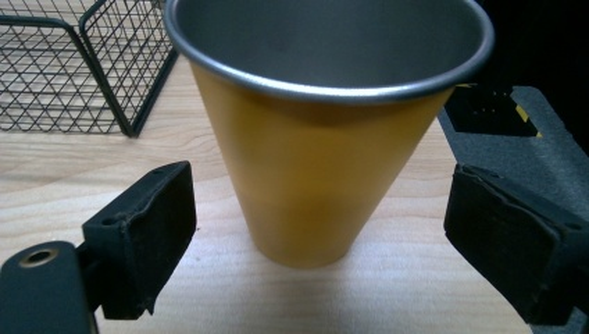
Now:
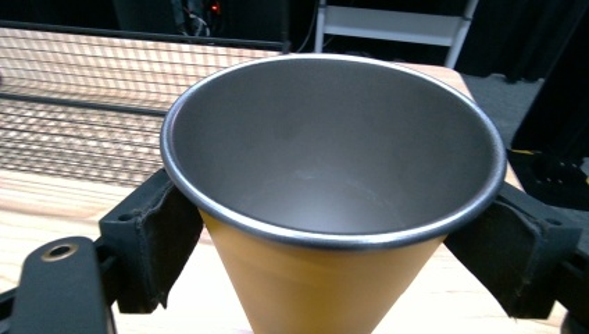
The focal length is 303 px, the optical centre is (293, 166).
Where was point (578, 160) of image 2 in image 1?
[509, 89]
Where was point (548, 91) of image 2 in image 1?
hidden
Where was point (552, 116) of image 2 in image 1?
hidden
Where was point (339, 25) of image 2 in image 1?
out of view
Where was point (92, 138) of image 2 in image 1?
out of view
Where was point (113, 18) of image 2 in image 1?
out of view
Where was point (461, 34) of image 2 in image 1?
out of view
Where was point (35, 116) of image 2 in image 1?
out of view
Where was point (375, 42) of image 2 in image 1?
out of view
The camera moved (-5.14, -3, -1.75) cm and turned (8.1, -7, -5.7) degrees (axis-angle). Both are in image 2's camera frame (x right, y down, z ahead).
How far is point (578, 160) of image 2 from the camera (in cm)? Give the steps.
Match in image 1: (509, 89)
Lens distortion: small
Without the rotation = (509, 89) rotated by (-8.1, 7, 5.7) degrees = (570, 153)
Parallax in x = 570 − 578 = -8 px, too small to triangulate
Depth ≈ 115.5 cm
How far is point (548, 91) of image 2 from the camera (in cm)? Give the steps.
Match in image 1: hidden, so can't triangulate
Depth ≈ 101.4 cm
